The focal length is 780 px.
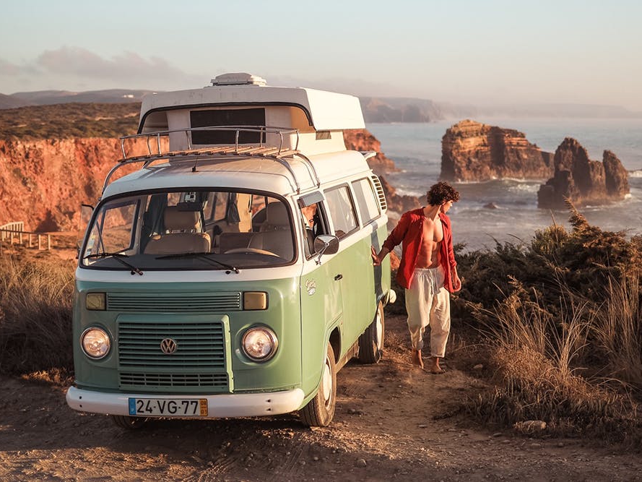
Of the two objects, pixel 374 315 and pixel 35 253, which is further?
pixel 35 253

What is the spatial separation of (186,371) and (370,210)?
425cm

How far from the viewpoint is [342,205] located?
8216 millimetres

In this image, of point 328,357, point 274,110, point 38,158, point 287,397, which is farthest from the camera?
point 38,158

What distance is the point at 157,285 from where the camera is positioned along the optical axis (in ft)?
19.5

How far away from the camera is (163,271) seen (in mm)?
5994

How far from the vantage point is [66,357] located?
380 inches

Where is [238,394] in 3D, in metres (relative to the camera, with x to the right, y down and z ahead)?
(-0.63, 1.17, 5.95)

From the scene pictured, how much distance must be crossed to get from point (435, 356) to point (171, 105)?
4137mm

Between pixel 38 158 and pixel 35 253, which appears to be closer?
pixel 35 253

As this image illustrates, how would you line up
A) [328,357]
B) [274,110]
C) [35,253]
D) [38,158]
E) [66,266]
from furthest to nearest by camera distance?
[38,158]
[35,253]
[66,266]
[274,110]
[328,357]

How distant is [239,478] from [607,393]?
4.08 meters

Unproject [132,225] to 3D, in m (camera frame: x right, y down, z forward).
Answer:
(-1.71, -0.14, 7.09)

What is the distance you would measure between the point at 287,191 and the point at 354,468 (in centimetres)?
228

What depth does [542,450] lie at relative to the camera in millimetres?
6337

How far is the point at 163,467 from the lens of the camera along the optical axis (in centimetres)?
620

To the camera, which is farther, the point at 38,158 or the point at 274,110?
the point at 38,158

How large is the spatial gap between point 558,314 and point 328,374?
4.60 metres

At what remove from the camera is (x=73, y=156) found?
68.6 meters

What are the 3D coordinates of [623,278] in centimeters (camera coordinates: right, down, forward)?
(395, 49, 1007)

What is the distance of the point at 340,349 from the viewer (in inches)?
289

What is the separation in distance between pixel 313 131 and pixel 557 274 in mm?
4472

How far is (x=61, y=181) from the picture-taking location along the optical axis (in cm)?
6777
